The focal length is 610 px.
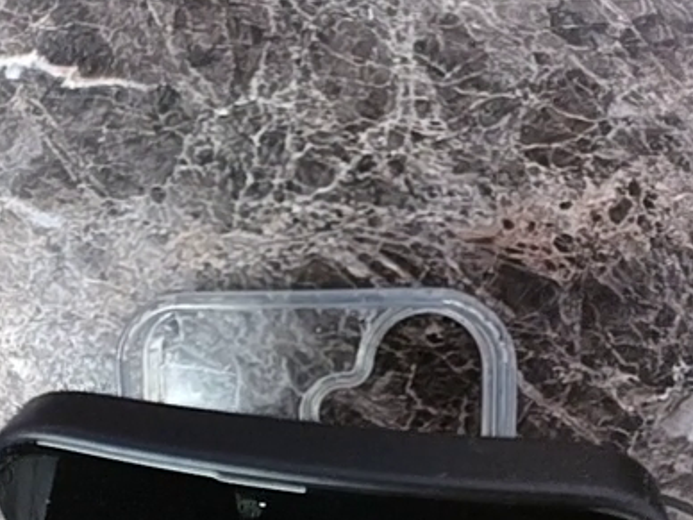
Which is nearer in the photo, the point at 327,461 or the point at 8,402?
the point at 327,461

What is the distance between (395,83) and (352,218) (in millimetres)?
29

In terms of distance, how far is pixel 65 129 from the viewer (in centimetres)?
12.5

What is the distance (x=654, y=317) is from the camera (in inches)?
4.54

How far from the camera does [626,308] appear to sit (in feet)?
0.380

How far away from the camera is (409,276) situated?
0.119 metres

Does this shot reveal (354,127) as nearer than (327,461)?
No

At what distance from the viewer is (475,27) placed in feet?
0.390

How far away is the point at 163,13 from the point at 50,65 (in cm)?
3.0

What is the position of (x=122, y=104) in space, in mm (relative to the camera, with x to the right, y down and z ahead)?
(-48, -34, 124)

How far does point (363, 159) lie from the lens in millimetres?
120

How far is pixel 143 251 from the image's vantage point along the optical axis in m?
0.123

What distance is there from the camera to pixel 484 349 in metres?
0.118

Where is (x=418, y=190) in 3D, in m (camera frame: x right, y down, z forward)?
(0.014, -0.014, 0.119)

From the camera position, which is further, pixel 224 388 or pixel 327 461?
pixel 224 388

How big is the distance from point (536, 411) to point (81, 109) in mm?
117

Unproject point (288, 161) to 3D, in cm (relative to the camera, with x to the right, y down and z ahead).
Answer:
(-1.2, -2.0, 12.1)

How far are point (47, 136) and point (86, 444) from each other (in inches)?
3.81

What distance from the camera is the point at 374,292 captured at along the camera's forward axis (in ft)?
0.393

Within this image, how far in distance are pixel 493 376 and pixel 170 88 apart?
0.293 ft

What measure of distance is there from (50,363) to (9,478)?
7.7cm
